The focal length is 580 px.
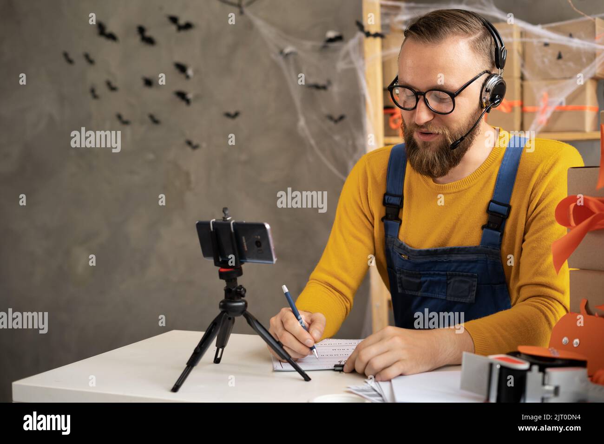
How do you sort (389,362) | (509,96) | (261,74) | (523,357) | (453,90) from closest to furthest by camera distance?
(523,357)
(389,362)
(453,90)
(509,96)
(261,74)

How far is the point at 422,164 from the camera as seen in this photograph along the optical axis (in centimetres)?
149

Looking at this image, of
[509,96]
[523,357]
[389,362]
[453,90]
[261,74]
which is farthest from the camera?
[261,74]

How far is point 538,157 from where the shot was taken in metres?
1.42

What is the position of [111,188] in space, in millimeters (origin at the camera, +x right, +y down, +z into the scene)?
(-1051, -186, 3219)

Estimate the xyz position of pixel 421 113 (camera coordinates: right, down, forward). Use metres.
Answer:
(0.28, -0.25, 1.37)

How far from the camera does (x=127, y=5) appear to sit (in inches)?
124

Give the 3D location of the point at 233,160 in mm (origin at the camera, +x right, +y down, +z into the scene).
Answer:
(-358, -322, 3045)

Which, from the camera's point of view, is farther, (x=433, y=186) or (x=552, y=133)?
(x=552, y=133)

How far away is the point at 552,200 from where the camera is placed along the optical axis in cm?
135

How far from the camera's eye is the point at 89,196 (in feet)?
10.7

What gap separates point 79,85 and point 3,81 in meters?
0.50

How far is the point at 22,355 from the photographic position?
133 inches

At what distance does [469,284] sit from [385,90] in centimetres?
151

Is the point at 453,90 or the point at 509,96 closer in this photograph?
the point at 453,90

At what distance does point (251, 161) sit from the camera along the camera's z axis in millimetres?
3021

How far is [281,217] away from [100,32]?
1.44 m

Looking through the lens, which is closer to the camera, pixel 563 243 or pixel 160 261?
pixel 563 243

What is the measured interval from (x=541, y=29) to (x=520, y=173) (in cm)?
137

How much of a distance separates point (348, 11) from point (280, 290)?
4.76ft

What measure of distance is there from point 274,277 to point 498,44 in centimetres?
188

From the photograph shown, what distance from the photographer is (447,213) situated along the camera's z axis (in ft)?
4.97

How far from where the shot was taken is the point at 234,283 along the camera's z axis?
3.52 ft
